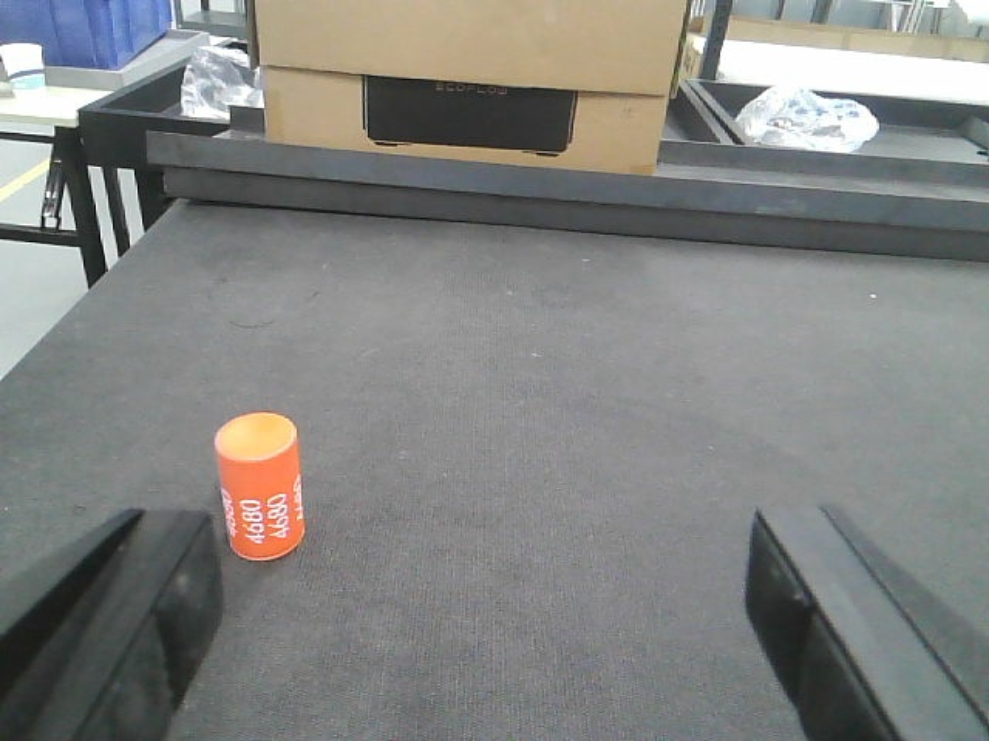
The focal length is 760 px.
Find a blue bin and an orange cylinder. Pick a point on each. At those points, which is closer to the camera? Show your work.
Blue bin: at (98, 34), depth ≈ 174.5 cm
Orange cylinder: at (255, 443), depth ≈ 45.0 cm
Comparison: 45.0 < 174.5
Closer to the camera: orange cylinder
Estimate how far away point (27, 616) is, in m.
0.08
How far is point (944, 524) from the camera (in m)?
0.52
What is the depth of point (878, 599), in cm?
8.7
